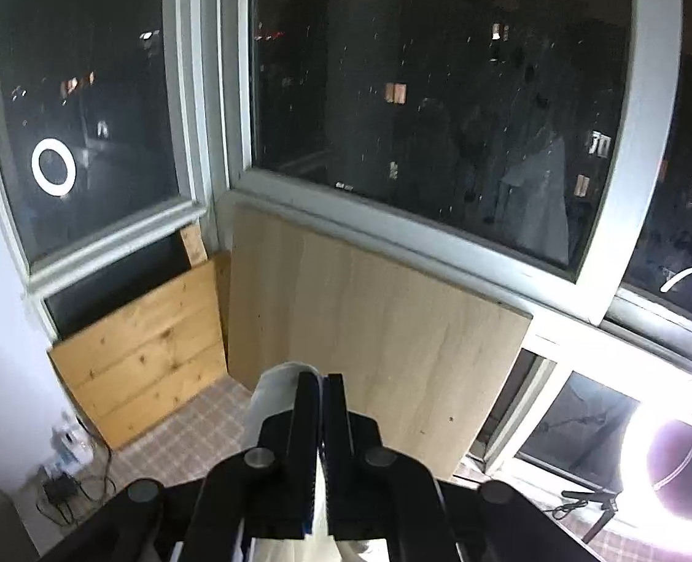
closer to camera (the point at (208, 202) vs the point at (562, 92)) = The point at (562, 92)
greater camera distance (the point at (579, 406), the point at (471, 237)) = The point at (579, 406)
straight-line distance the point at (471, 237) to the point at (562, 92) = 9.4 in
lens-to-point at (470, 264) distance = 20.5 in
